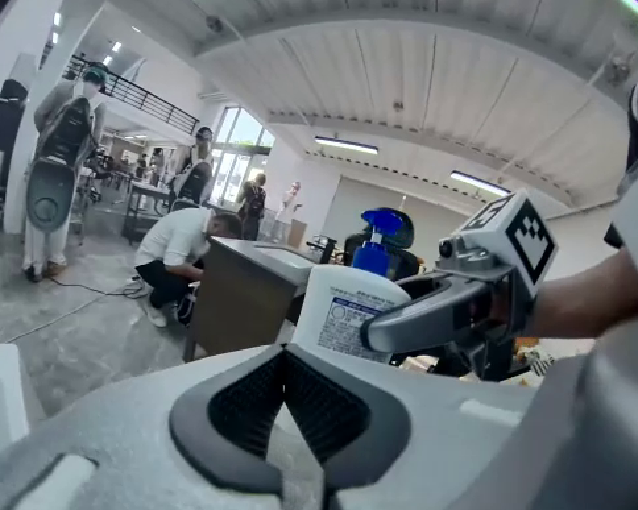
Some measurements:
Relative to the camera, the bottle at <342, 305> sits at a depth of 14.8 cm.
Measured from the camera, point <133, 355> is 73.9 cm away.
Seen from the camera, point <421, 226> lies at a depth of 464.4 cm.
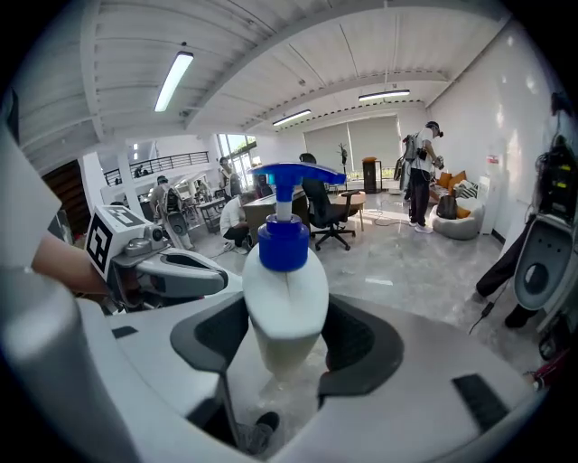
Relative to the camera, the bottle at <287, 303> sits at a depth of 6.4 cm.
Measured from the camera, point <378, 158> is 385.6 cm away.
Seen from the camera, point <171, 279> lies at a depth of 11.9 cm.
